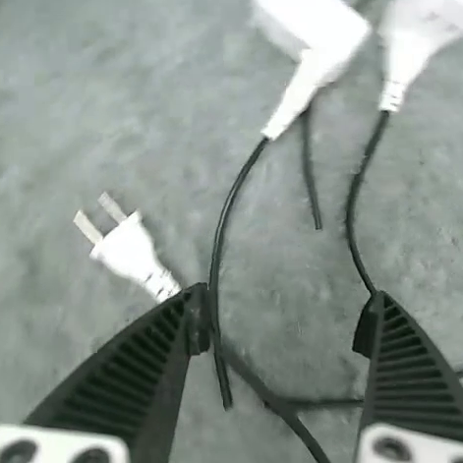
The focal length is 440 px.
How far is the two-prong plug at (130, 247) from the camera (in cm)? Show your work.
Physical span ~ 2.3 cm
Edge pixels: (102, 263), (150, 237)
Span in pixels = sqrt((150 - 102)**2 + (263 - 237)**2) = 55 px
Distance = focal length * physical span / span in pixels = 440 * 2.3 / 55 = 18.4 cm
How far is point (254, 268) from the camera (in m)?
0.211
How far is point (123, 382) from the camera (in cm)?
9.3
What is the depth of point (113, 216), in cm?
19.3
